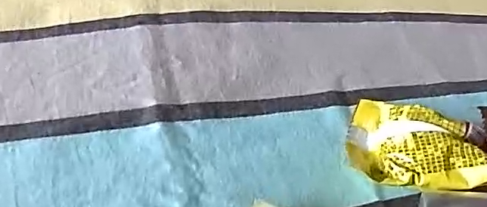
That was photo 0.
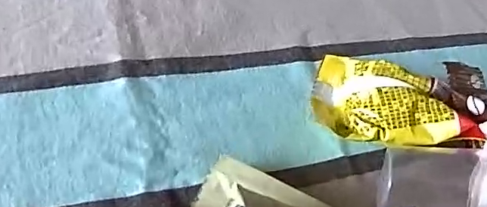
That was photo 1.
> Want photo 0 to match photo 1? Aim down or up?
down
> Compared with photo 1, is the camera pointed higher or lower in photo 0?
higher
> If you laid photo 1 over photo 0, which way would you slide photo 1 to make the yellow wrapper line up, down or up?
down
